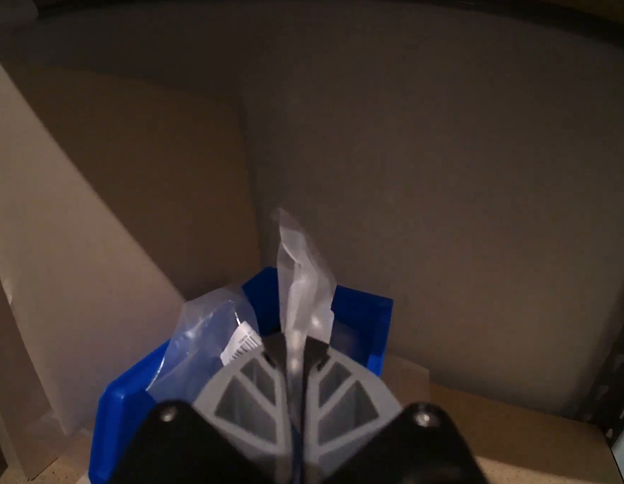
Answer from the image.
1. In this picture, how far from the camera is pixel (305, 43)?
12.9 inches.
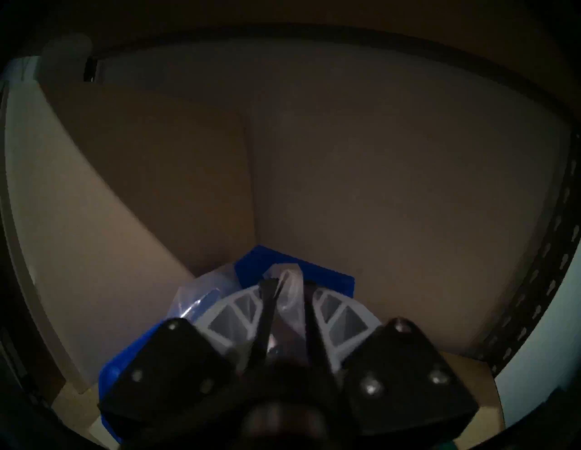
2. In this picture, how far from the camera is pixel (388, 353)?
2.4 inches.
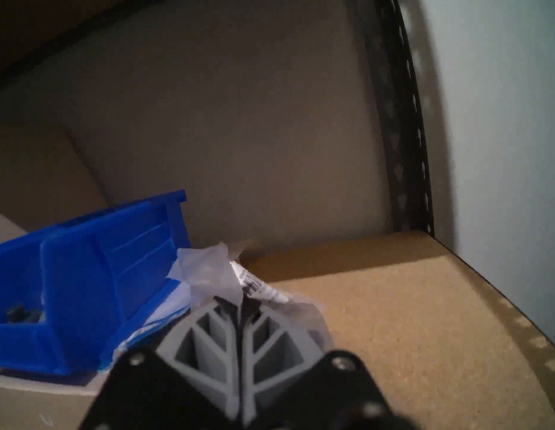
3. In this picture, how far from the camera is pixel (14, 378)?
5.2 inches.
